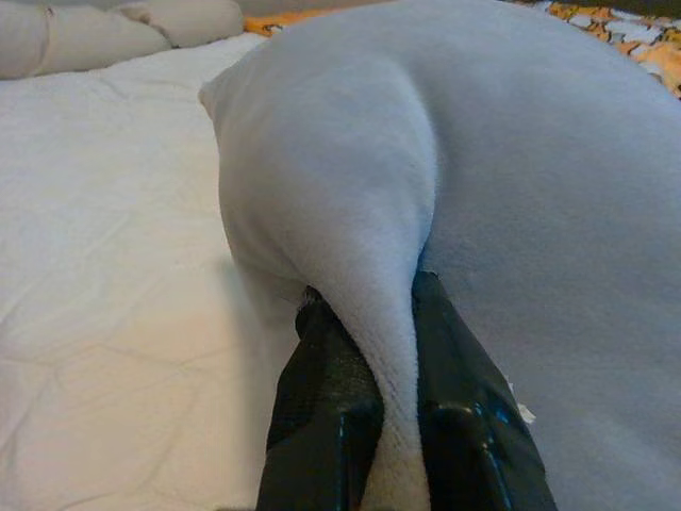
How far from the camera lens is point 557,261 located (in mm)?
97

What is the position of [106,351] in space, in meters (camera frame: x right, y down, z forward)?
(-0.184, 0.073, 0.338)

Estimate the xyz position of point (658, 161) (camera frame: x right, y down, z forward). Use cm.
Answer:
(7.4, -2.3, 10.2)

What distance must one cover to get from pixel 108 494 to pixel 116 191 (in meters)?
0.38

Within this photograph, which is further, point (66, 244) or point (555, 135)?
point (66, 244)

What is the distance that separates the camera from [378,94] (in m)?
0.10

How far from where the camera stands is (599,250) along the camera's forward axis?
0.10 meters

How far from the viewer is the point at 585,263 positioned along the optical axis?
0.317 ft

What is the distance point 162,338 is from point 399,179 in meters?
0.32

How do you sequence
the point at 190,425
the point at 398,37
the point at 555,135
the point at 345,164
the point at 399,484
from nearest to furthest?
1. the point at 399,484
2. the point at 345,164
3. the point at 555,135
4. the point at 398,37
5. the point at 190,425

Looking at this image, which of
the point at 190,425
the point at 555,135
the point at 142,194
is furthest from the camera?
the point at 142,194

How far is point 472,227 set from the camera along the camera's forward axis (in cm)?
10.0

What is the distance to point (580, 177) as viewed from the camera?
10.1cm

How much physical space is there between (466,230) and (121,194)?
0.53 metres

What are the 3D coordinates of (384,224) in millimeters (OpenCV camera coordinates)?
(7, -6, 77)

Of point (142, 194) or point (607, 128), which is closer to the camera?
point (607, 128)

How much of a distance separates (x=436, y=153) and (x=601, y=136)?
0.135ft

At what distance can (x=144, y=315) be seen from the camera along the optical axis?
0.37 metres

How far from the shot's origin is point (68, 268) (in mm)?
417

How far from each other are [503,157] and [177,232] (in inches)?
16.57

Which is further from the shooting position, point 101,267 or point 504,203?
point 101,267

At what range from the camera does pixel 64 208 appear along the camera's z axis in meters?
0.51

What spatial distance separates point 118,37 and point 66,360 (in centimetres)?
89.1
